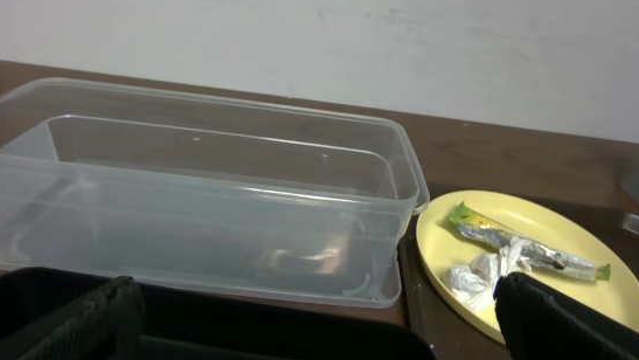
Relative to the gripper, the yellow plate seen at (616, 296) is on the right.
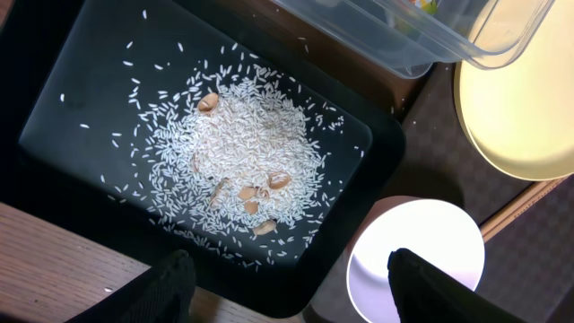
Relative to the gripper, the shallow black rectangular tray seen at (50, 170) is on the left.
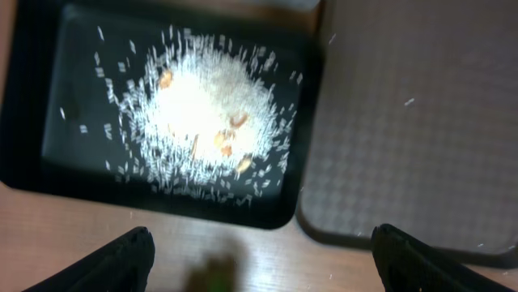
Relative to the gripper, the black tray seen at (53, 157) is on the left.
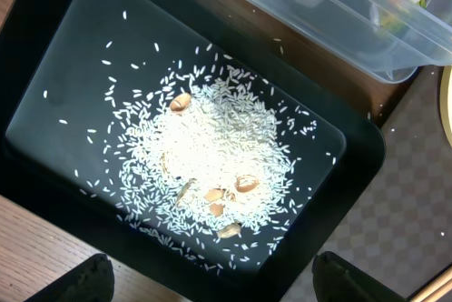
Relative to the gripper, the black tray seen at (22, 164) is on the left.
